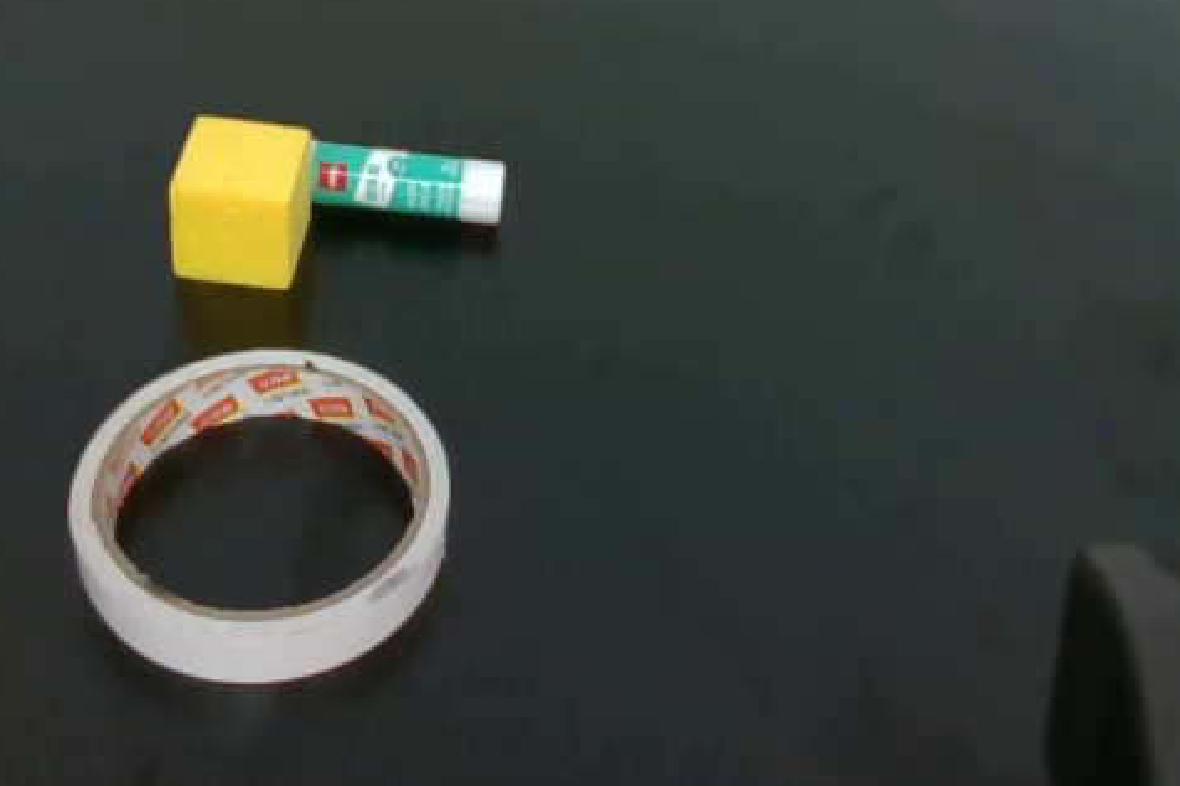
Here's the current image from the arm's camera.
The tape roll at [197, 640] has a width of 90 mm.
